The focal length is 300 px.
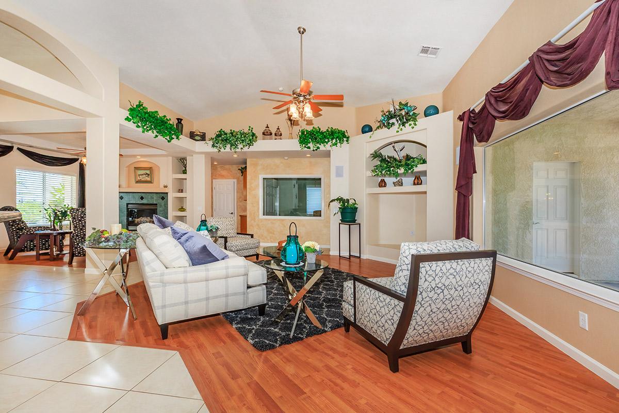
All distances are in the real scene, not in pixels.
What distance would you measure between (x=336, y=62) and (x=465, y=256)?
398 cm

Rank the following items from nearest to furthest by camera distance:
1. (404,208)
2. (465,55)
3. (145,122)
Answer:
(465,55) → (145,122) → (404,208)

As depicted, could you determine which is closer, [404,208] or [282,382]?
[282,382]

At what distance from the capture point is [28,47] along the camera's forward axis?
4445mm

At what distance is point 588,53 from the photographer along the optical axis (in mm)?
1851

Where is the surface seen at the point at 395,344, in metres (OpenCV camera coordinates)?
(0.62, 0.99, 2.12)

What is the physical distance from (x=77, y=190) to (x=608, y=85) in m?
11.3

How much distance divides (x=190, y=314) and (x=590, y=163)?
373 centimetres

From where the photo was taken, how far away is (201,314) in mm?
2820

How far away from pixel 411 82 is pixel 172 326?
5.22 meters

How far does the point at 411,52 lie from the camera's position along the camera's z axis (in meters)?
4.35

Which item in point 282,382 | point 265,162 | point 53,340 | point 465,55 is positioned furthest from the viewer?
point 265,162

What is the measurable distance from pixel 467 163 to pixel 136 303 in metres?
4.50

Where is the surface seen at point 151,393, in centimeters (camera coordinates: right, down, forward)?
(-103, 122, 193)

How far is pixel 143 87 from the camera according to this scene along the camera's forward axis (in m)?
5.62

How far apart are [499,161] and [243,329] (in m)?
3.56

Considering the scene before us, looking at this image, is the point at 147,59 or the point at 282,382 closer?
the point at 282,382

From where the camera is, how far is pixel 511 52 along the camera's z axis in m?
3.13

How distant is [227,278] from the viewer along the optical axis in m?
2.88

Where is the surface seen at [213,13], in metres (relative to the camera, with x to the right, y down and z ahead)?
(-1.24, -2.51, 3.84)

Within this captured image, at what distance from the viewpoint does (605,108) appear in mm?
2195

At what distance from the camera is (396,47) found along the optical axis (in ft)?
14.0

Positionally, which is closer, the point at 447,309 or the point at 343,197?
the point at 447,309
